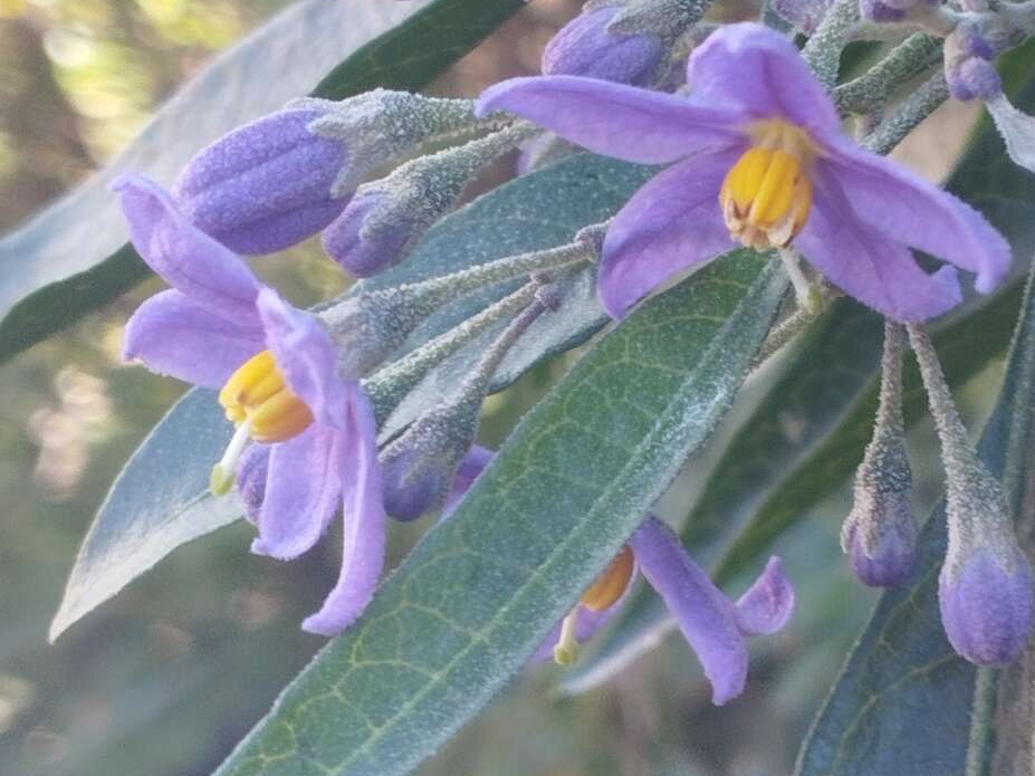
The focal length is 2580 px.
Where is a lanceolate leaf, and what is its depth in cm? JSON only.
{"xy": [466, 597], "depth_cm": 15.7}
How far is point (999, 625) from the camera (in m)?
0.173
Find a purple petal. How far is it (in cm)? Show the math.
Location: (614, 117)
Edge pixels: (481, 94), (743, 137)
Apparent size = sqrt((743 - 481)^2 + (137 - 94)^2) = 266 px
True size ≈ 1.6 cm
Depth = focal length * true size / apparent size = 2580 * 1.6 / 266 = 15.5 cm
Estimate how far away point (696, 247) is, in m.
0.167
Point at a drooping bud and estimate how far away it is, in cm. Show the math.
Location: (884, 488)
Edge pixels: (877, 588), (893, 321)
Apparent size = sqrt((893 - 877)^2 + (588 - 321)^2) = 267 px
True size ≈ 1.9 cm
Depth = focal length * true size / apparent size = 2580 * 1.9 / 267 = 18.4 cm
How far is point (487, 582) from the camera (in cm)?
15.7
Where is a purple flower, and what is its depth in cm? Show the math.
Location: (758, 181)
Edge pixels: (488, 89), (1005, 268)
Apparent size = sqrt((1005 - 488)^2 + (268 - 89)^2) = 547 px
True size ≈ 3.3 cm
Depth = focal length * true size / apparent size = 2580 * 3.3 / 547 = 15.6 cm
